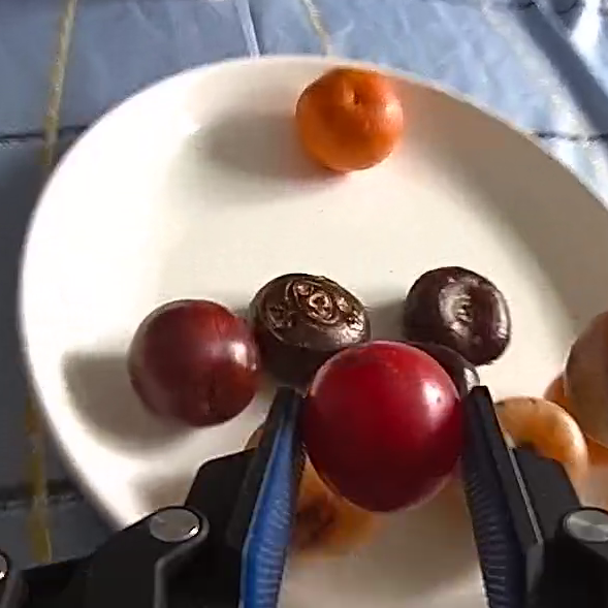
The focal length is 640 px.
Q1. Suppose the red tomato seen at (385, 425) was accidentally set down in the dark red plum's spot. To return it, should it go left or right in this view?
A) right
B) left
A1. A

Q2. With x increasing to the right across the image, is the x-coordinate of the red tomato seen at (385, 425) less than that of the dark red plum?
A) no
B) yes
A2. A

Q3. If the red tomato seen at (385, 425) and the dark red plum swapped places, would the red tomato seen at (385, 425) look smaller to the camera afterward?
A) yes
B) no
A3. A

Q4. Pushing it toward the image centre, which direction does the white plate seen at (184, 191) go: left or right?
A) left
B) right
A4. B

